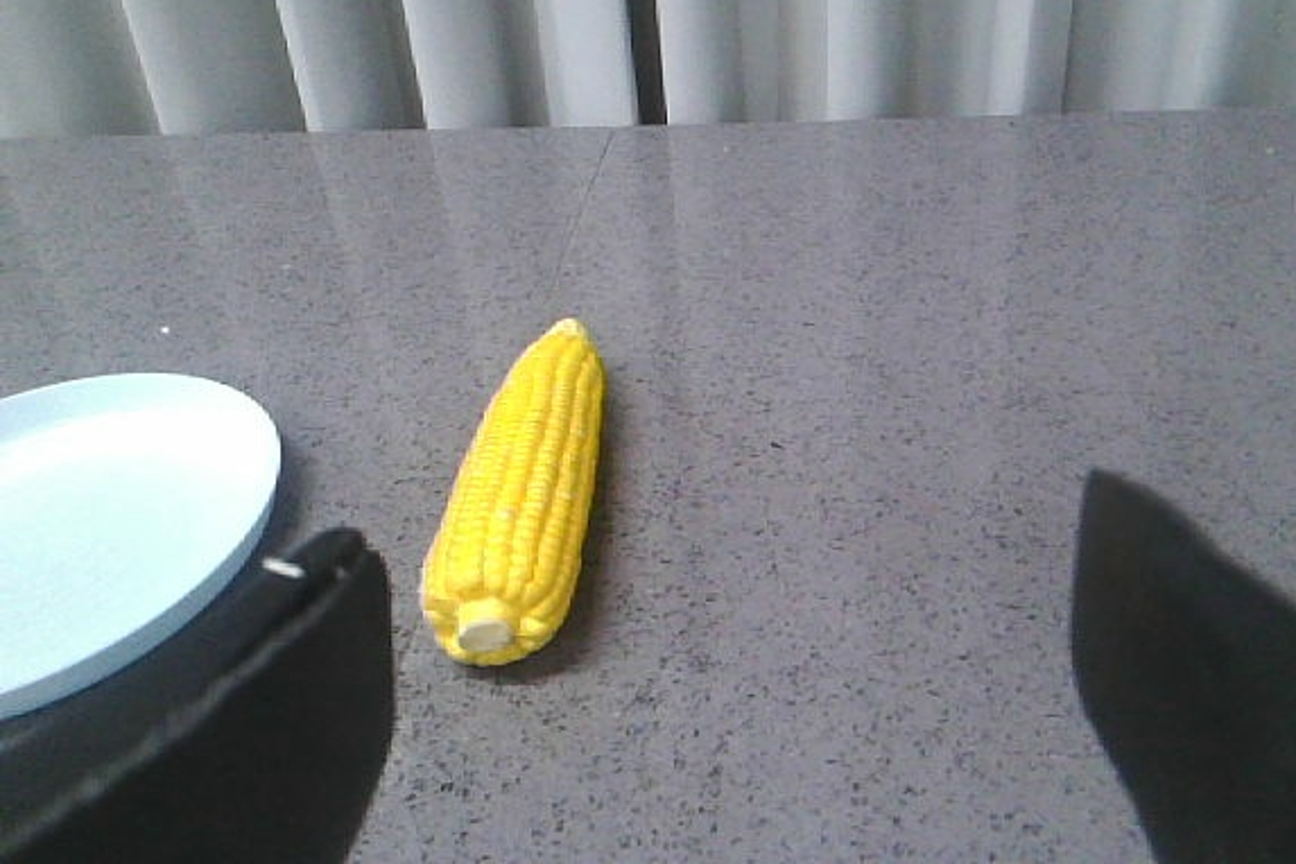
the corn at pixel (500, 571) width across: 0.049 m
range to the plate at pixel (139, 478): 0.462 m
